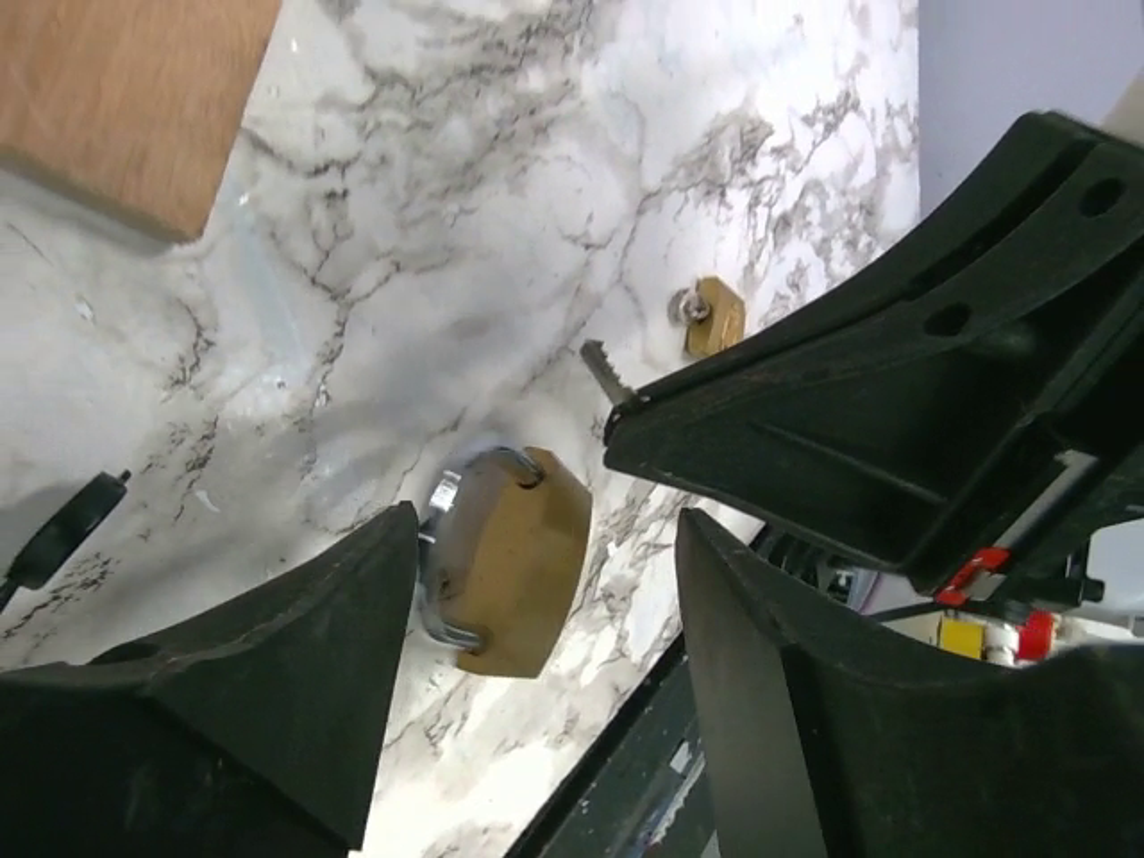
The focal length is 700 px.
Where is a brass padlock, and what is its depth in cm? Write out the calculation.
Pixel: (506, 526)
Edge pixels: (491, 675), (513, 449)
Apparent size = √((513 − 491)² + (675 − 449)²) = 227 px
Physical size ≈ 6.6 cm
Distance from the camera = focal length × physical size ÷ apparent size = 700 × 6.6 ÷ 227 = 20.4 cm
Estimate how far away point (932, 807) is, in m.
0.05
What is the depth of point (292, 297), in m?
0.17
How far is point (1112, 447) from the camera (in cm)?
14.4
